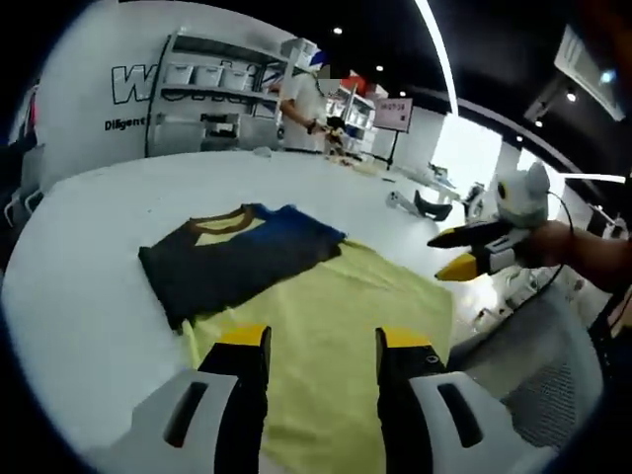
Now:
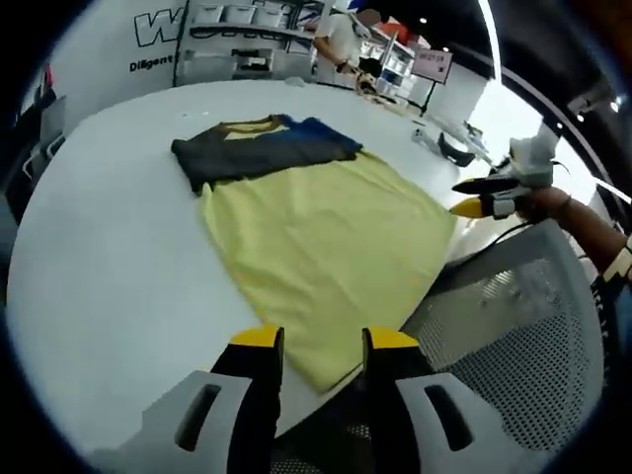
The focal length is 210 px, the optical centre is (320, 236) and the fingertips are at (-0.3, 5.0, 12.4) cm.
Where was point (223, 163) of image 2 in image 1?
[200, 287]
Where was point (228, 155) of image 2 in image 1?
[203, 273]
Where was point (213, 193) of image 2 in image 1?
[195, 332]
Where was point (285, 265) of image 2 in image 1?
[293, 411]
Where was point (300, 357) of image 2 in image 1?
out of view
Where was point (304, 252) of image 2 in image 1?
[310, 394]
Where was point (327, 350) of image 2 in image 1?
out of view
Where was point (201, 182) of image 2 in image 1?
[180, 318]
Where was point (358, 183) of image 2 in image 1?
[349, 287]
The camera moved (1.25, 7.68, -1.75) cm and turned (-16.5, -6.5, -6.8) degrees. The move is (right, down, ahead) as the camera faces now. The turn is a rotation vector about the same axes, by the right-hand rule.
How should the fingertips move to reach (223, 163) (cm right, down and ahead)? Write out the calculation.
Same point in image 1: (200, 287)
Lens distortion: too large to triangulate
Depth by eye ≈ 25.0 cm
Right of the camera ≈ -13.1 cm
Down from the camera ≈ -9.9 cm
From the fingertips = (right, down, depth) − fingertips = (-13.1, -9.9, 25.0) − (-0.3, 5.0, 12.4) = (-12.8, -14.9, 12.6) cm
Would the fingertips close on that exact spot? no
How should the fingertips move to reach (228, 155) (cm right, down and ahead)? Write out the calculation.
Same point in image 1: (203, 273)
Lens distortion: too large to triangulate
Depth by eye ≈ 27.1 cm
Right of the camera ≈ -13.6 cm
Down from the camera ≈ -11.9 cm
From the fingertips = (right, down, depth) − fingertips = (-13.6, -11.9, 27.1) − (-0.3, 5.0, 12.4) = (-13.3, -16.9, 14.7) cm
Would the fingertips close on that exact spot? no
